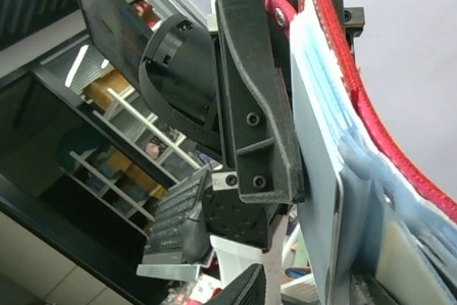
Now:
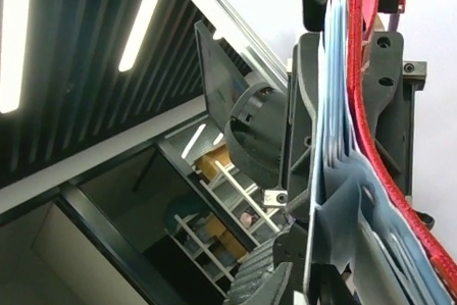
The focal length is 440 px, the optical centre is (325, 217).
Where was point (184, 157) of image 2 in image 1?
[68, 85]
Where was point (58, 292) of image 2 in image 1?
out of view
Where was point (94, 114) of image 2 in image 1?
out of view
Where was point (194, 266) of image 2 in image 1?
[102, 205]
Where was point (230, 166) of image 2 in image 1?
[125, 93]
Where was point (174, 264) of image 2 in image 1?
[79, 206]
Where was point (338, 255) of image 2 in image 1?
moved
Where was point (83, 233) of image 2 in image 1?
out of view
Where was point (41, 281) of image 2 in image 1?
out of view
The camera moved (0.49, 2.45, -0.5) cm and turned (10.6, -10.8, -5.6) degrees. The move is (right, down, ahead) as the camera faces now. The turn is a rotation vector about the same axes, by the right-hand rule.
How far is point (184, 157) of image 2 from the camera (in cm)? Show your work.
Match in image 1: (68, 85)
Lens distortion: small
Without the rotation = (68, 85) rotated by (-10.6, 10.8, 5.6) degrees = (185, 159)
Shift in y = 159 - 157 = 2 px, too small to triangulate
Estimated depth ~ 449.3 cm
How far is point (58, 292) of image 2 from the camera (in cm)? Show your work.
Match in image 1: out of view, so can't triangulate
Estimated depth ~ 416.5 cm
